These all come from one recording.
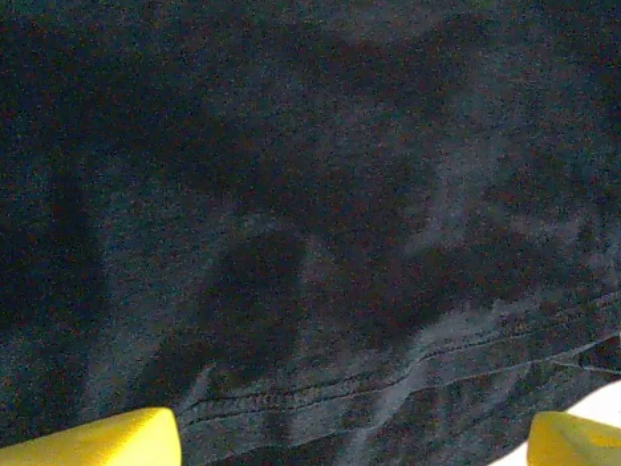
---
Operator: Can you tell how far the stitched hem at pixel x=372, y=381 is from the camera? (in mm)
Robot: 190 mm
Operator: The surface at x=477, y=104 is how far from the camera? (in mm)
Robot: 227 mm
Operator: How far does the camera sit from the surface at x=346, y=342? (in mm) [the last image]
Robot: 186 mm
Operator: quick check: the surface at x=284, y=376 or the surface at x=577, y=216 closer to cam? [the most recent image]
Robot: the surface at x=284, y=376
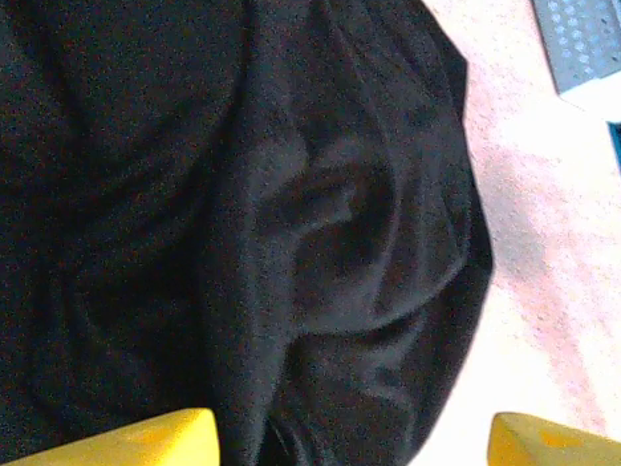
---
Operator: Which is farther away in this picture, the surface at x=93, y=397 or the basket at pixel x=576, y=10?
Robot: the basket at pixel x=576, y=10
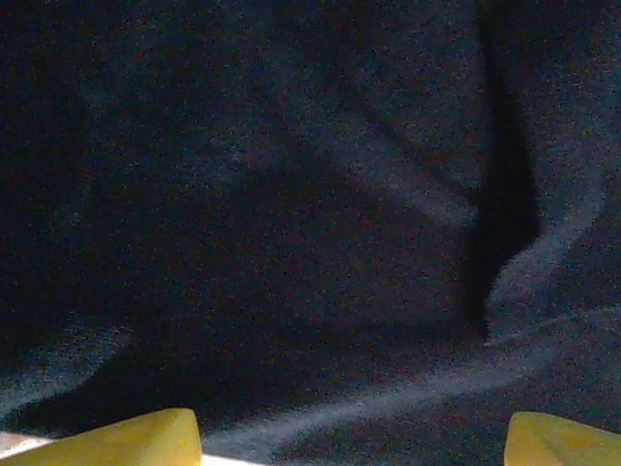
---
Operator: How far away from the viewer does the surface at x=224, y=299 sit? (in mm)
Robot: 112 mm
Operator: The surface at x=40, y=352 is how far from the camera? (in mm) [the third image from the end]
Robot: 146 mm
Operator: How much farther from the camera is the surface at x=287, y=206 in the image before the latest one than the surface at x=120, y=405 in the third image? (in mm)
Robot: 87 mm
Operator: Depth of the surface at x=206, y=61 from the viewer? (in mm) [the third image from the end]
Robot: 175 mm
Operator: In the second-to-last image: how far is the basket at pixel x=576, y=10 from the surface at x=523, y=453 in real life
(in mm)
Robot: 614 mm
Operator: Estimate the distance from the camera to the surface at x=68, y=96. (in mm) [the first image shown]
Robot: 156 mm
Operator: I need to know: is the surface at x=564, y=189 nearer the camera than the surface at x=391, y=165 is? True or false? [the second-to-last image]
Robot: false
